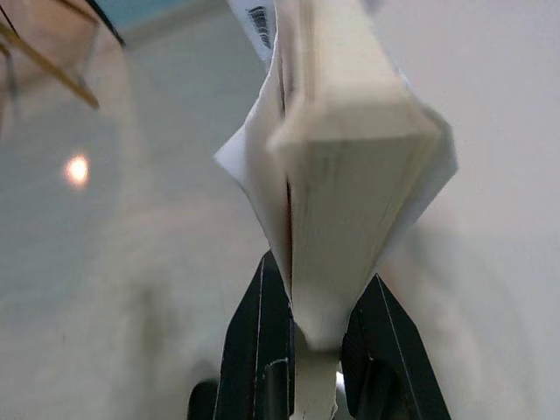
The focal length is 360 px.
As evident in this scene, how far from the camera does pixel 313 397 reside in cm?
9.2

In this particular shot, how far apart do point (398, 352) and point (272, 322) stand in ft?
0.079

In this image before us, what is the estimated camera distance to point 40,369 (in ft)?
2.777

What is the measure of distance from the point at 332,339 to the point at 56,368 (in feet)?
3.281

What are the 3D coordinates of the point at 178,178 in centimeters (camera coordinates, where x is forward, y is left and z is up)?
(91.9, 26.1, 7.0)

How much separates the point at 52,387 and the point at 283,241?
102.3 cm

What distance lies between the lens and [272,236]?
62 mm

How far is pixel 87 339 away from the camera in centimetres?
84.5

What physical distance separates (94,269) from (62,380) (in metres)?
0.256

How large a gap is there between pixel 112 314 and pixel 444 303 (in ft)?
2.698

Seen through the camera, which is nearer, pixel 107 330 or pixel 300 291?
pixel 300 291

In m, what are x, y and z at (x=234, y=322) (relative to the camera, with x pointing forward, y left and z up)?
(0.071, 0.009, -0.023)

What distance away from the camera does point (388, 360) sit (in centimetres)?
6.4

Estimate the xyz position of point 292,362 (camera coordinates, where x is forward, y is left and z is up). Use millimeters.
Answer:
(65, -2, -28)

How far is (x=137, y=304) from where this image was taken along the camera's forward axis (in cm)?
83.9

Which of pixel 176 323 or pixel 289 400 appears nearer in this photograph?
pixel 289 400

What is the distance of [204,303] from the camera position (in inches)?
31.48

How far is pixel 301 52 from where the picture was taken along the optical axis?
0.065 meters

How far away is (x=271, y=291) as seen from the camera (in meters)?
0.076

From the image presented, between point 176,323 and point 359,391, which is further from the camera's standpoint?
point 176,323

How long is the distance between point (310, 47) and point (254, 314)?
0.169 ft
